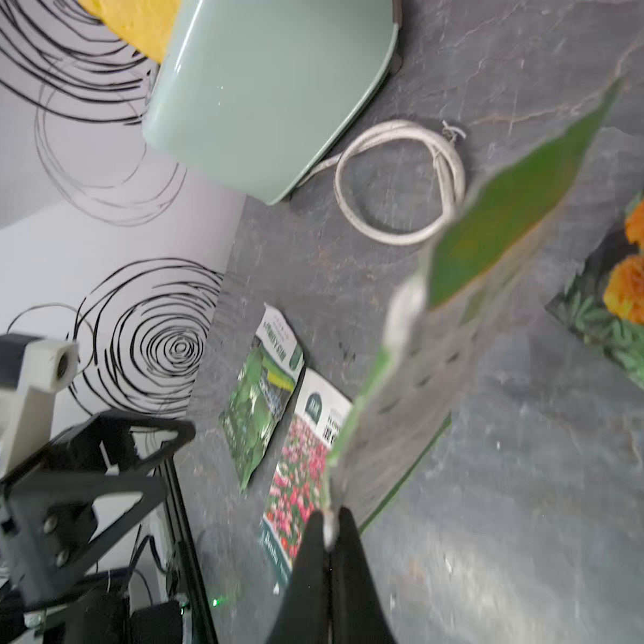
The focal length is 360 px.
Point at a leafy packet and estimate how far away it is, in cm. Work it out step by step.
Position in the image: (270, 372)
Edge pixels: (233, 460), (288, 326)
Size in pixels = √((288 - 233)² + (460 - 326)²) = 145 px
Physical size ≈ 17.3 cm
Depth = focal length · physical size / size in pixels = 360 · 17.3 / 145 = 43.0 cm
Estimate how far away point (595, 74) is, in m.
0.185
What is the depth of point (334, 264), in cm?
34.3
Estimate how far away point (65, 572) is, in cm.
21.3
